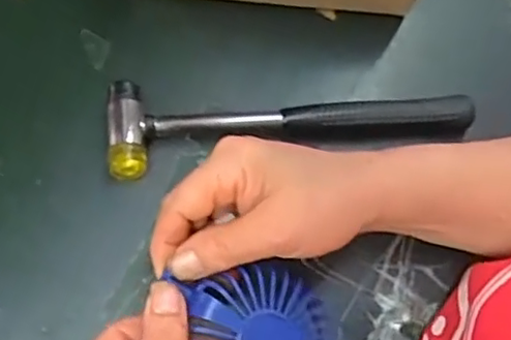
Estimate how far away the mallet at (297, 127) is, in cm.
41.8
